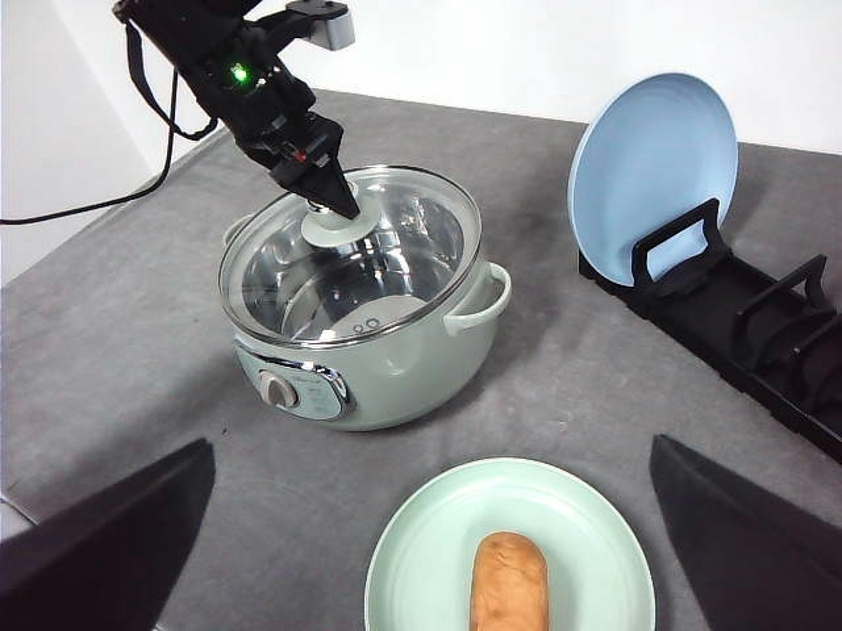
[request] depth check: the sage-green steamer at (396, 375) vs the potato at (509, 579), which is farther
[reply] The sage-green steamer
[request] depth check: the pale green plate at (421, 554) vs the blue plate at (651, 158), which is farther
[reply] The blue plate
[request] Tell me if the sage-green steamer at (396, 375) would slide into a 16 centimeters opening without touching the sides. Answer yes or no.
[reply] No
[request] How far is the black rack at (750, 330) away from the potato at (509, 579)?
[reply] Approx. 32.0 centimeters
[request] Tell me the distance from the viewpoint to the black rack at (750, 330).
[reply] Approx. 54.1 centimeters
